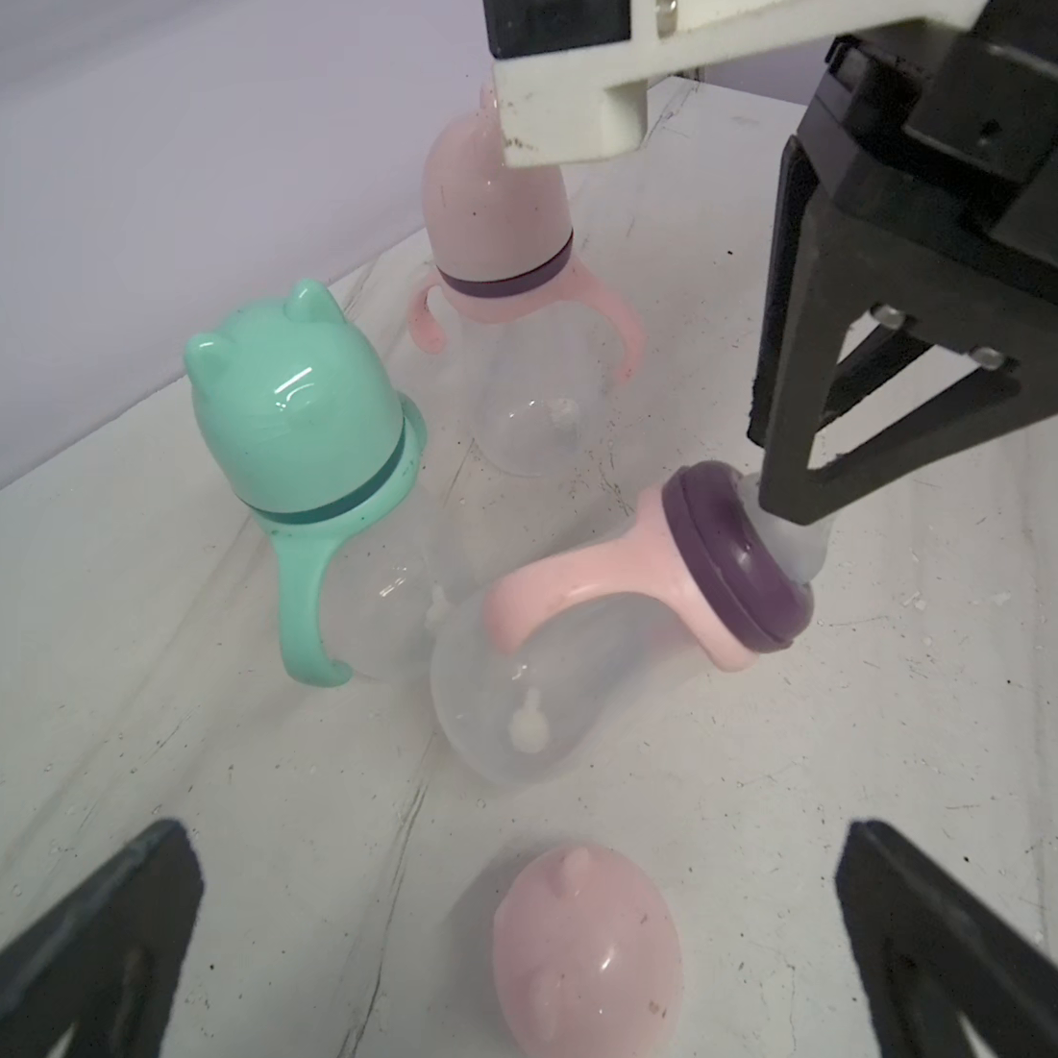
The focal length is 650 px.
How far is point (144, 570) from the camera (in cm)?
40.3
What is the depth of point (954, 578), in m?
0.318
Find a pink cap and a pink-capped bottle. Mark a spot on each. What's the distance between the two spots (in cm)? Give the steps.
Pink cap: at (585, 938), depth ≈ 20.8 cm
Pink-capped bottle: at (669, 602), depth ≈ 20.4 cm
Offset across the image ≈ 10.5 cm
Depth offset = 20.8 − 20.4 = 0.4 cm
Total distance = √(offset across the image² + depth offset²) = √(10.5² + 0.4²) = 10.5 cm
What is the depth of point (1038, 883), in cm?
24.0
